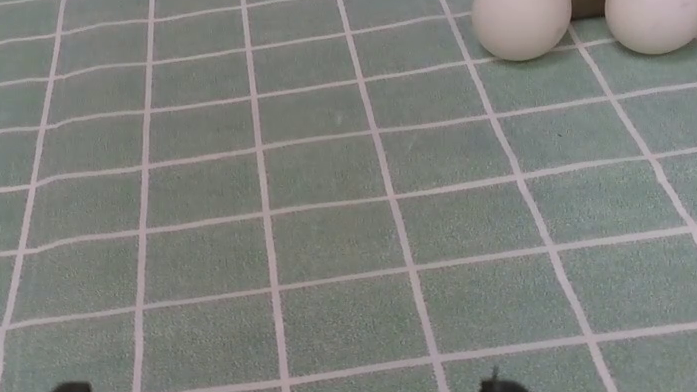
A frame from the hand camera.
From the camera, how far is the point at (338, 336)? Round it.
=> 11 in
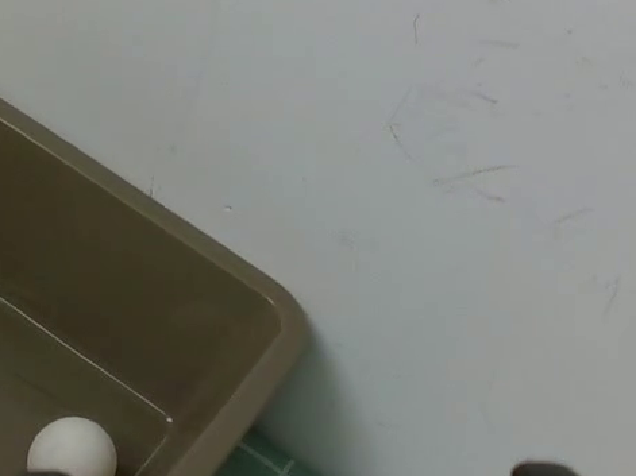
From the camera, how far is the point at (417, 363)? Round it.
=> 23 in
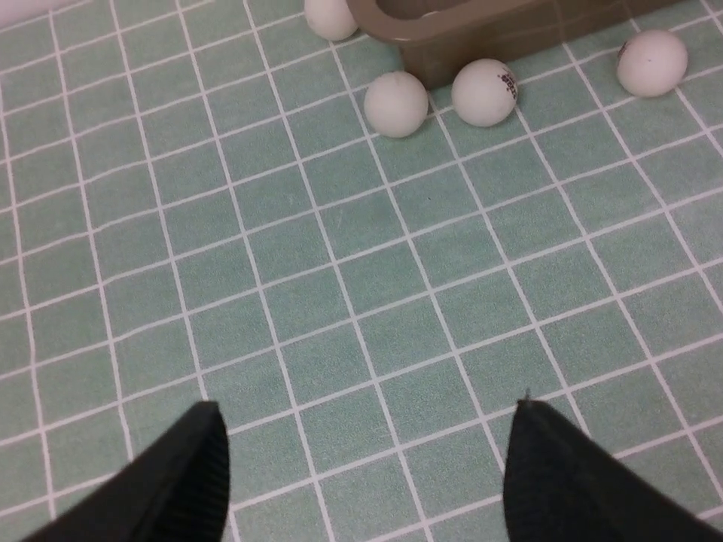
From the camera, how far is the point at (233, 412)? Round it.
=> 15 in
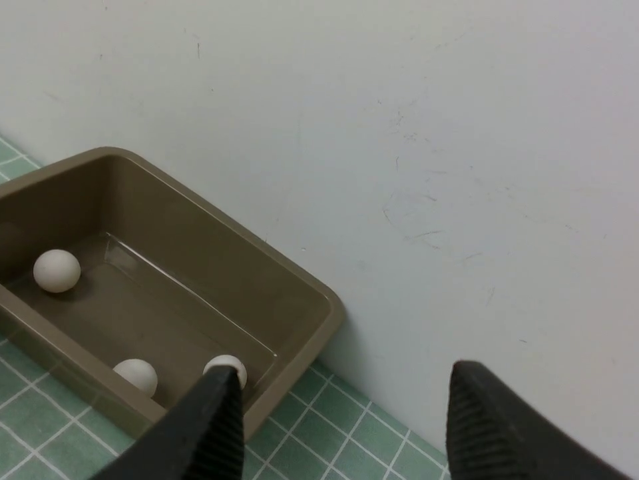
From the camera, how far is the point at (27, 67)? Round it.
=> 26 in
